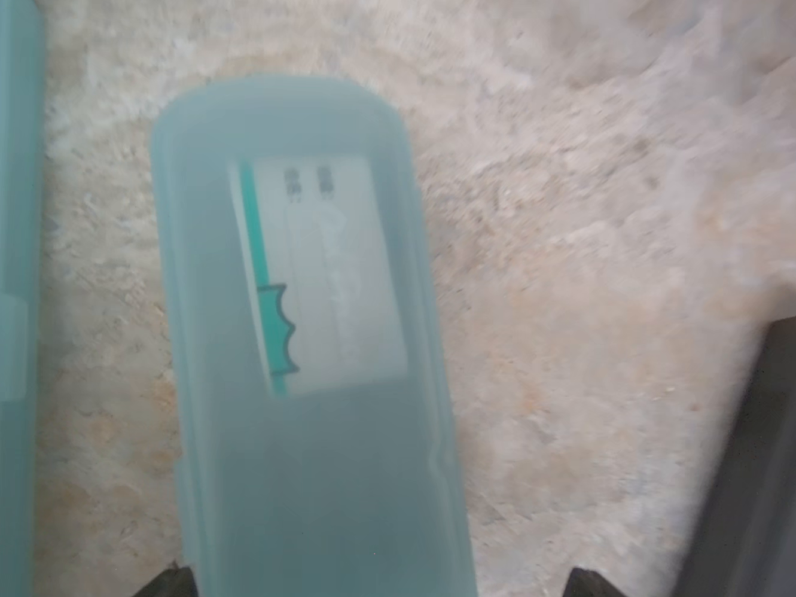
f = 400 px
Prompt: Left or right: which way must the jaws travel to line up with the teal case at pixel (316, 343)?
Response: left

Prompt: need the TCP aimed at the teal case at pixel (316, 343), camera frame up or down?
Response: up

